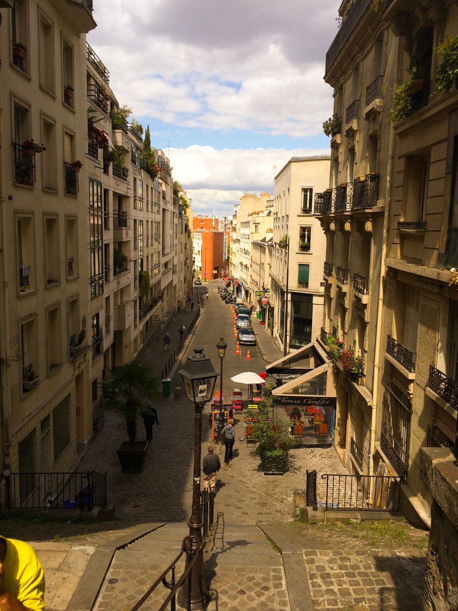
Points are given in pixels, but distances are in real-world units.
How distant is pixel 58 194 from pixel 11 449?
305 inches

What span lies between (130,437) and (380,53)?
49.2 ft

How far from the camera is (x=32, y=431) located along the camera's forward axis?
12.9m

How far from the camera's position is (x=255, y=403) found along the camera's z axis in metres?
23.2

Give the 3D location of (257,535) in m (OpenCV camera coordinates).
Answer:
(0.63, 5.00, 10.60)

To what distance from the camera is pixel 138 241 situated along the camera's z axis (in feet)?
108

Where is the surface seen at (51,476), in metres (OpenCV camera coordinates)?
(-5.08, 4.87, 13.95)

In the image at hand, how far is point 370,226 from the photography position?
14.7 metres

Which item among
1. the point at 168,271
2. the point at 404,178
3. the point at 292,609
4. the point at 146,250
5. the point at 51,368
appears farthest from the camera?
the point at 168,271

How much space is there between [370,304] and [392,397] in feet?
10.6

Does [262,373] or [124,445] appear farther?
[262,373]

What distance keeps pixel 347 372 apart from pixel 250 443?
18.7ft

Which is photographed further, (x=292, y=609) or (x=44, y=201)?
(x=44, y=201)

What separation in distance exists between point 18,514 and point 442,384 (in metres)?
9.59

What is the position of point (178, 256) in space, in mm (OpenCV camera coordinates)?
(-6652, -6526, 64500)

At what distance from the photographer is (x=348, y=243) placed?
63.5 feet

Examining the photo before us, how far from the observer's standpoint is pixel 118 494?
595 inches

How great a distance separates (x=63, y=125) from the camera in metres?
15.6

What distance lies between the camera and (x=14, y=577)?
13.1ft

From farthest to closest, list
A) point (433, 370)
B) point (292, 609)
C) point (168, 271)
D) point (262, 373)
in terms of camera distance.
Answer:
1. point (168, 271)
2. point (262, 373)
3. point (433, 370)
4. point (292, 609)

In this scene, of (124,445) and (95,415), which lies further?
(95,415)

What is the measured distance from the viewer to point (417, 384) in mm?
10992

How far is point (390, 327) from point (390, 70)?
7152 mm
